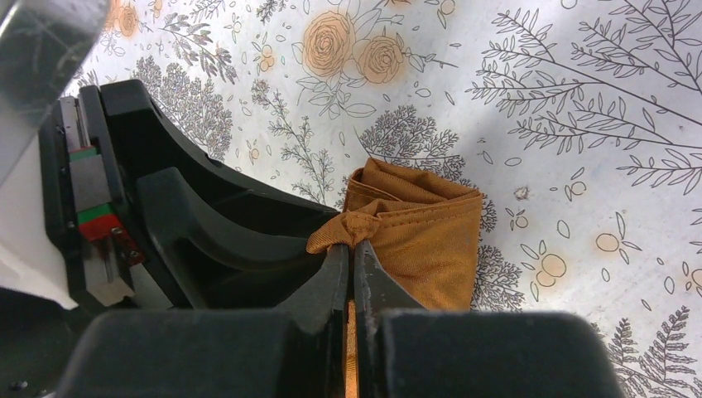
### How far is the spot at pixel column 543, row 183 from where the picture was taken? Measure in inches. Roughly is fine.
7 inches

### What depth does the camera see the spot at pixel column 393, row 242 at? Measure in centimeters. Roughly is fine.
15 centimeters

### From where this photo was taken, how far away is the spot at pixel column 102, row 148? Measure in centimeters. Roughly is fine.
10 centimeters

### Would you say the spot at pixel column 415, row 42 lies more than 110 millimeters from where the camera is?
Yes

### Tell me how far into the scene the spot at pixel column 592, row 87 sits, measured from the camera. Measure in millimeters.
154 millimeters

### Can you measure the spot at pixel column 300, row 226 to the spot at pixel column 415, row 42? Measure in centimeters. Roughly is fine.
12 centimeters

